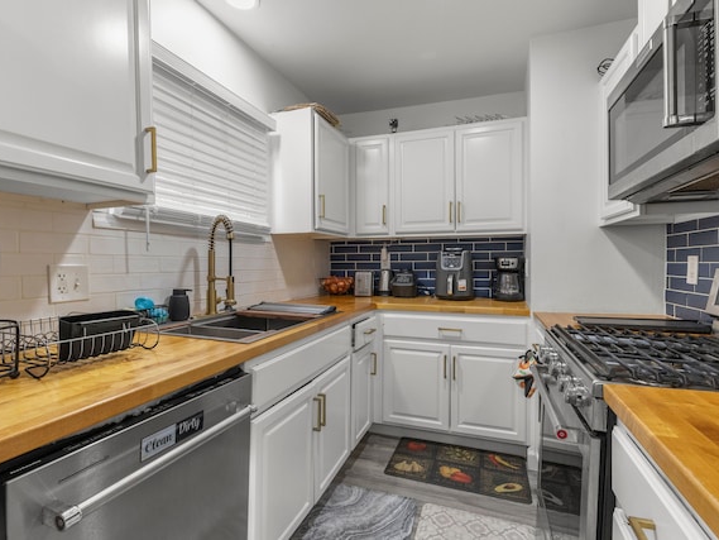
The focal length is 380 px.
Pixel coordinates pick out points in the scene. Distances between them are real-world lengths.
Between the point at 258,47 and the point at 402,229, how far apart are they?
146cm

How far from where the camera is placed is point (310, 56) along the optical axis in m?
2.34

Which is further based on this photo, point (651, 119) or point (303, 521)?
point (303, 521)

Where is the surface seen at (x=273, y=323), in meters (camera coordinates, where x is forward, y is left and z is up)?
(1.91, 0.43, -0.27)

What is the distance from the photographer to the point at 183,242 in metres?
1.79

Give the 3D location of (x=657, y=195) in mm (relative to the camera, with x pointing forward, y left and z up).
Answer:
(1249, -1005, 251)

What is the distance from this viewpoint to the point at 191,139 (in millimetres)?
1796

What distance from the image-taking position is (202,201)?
6.13ft

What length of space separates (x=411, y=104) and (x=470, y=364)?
2083 mm

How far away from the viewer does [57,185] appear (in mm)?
973

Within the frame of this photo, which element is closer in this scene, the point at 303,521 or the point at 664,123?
the point at 664,123

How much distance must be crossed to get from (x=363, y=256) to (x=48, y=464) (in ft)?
8.63

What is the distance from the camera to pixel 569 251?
208 cm

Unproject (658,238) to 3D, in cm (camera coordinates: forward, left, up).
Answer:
(193, -156, 16)

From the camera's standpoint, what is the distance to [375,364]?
2413mm

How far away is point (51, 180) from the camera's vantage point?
96 cm

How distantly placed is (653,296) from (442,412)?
1.32m

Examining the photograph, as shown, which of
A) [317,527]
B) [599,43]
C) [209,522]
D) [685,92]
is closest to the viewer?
[685,92]

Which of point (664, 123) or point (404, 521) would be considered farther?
point (404, 521)

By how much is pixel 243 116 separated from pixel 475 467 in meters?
2.37

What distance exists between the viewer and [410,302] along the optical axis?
2438 millimetres

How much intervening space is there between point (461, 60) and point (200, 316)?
2166 millimetres

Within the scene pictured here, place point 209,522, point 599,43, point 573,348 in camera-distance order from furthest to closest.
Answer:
point 599,43, point 573,348, point 209,522
